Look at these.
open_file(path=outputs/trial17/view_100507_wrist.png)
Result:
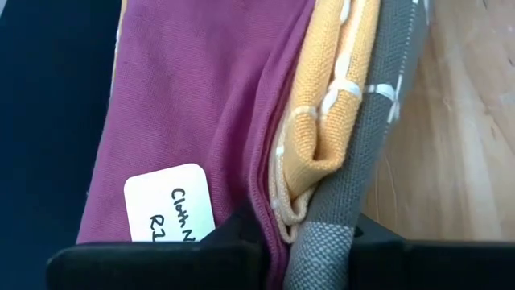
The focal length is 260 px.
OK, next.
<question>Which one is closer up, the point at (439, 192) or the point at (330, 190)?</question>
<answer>point at (330, 190)</answer>
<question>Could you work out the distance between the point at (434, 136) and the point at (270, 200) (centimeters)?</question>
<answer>6.2</answer>
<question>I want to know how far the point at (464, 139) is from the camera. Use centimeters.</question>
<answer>8.3</answer>
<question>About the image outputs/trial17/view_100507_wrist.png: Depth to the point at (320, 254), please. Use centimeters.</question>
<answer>5.8</answer>
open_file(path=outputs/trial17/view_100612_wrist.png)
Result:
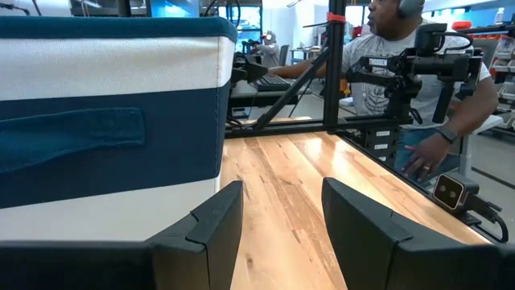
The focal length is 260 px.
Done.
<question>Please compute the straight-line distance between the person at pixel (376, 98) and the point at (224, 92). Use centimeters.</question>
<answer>88.1</answer>
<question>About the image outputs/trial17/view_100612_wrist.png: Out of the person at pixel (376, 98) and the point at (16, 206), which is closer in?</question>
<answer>point at (16, 206)</answer>
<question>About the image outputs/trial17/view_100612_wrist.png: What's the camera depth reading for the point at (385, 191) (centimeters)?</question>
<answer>43.9</answer>
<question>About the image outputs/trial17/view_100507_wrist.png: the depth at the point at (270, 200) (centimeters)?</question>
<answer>7.3</answer>
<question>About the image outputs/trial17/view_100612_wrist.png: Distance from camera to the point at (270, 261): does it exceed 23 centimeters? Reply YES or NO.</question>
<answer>YES</answer>
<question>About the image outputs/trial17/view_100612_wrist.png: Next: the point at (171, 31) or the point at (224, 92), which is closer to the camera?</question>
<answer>point at (171, 31)</answer>
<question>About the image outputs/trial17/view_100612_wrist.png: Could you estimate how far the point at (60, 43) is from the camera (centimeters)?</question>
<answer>12.6</answer>
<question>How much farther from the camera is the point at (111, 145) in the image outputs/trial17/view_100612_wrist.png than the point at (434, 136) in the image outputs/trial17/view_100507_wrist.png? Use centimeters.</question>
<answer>6.5</answer>
